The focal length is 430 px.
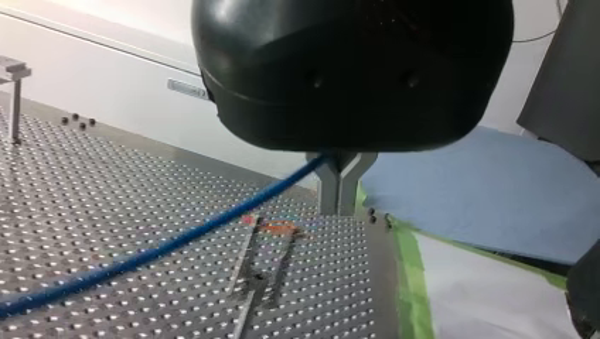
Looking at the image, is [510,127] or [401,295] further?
[510,127]

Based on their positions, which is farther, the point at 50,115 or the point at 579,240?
the point at 579,240

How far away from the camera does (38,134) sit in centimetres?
63.2

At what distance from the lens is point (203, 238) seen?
0.518m

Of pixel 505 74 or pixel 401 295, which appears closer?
pixel 401 295

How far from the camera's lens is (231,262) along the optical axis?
19.38 inches

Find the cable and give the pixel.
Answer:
[163, 247]

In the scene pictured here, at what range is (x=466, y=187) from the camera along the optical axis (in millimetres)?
922

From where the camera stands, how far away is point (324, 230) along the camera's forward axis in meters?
0.630

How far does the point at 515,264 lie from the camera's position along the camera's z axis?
743 mm

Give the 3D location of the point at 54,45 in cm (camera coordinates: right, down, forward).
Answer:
(-67.5, -37.0, 116.3)

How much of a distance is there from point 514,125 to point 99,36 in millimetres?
1225

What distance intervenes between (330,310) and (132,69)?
97.0cm

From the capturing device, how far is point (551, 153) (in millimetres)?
1106

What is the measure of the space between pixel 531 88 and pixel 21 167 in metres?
1.295

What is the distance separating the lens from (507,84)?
128.6 cm

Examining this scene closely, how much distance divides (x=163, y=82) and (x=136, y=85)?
0.077 meters

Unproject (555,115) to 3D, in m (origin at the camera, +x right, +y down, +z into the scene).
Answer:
(0.683, -0.185, 1.177)
